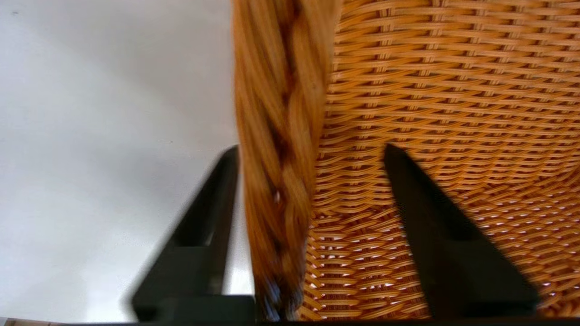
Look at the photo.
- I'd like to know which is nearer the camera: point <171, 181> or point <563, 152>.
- point <171, 181>
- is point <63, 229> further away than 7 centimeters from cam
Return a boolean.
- true
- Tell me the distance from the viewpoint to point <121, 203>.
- 14.1 centimeters
